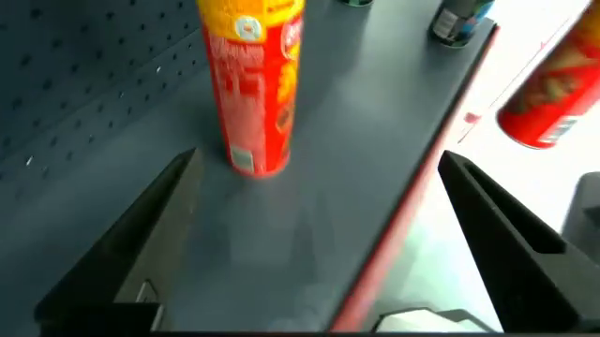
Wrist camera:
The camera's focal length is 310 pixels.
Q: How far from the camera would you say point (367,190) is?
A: approx. 315 millimetres
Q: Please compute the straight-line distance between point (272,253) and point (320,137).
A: approx. 142 millimetres
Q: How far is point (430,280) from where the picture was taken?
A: approx. 1212 millimetres
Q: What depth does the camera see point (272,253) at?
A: approx. 277 millimetres
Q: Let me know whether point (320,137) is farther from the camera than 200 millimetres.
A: yes
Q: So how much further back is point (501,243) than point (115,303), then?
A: approx. 22 millimetres
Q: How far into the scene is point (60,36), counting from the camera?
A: approx. 237 millimetres
